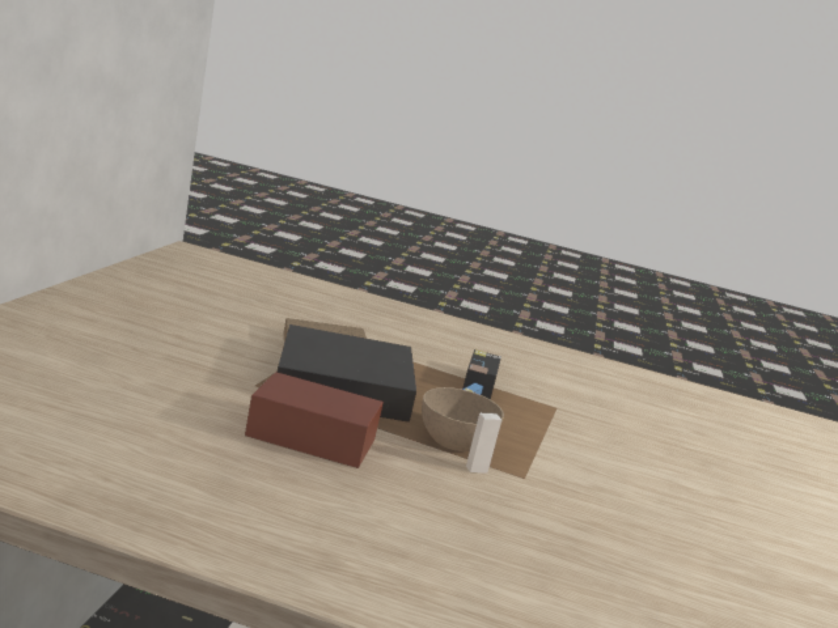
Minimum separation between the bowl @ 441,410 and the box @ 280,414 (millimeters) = 49
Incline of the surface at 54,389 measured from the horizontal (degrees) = 0
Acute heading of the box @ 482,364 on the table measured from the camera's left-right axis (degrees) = 80
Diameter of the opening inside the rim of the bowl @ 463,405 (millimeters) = 83
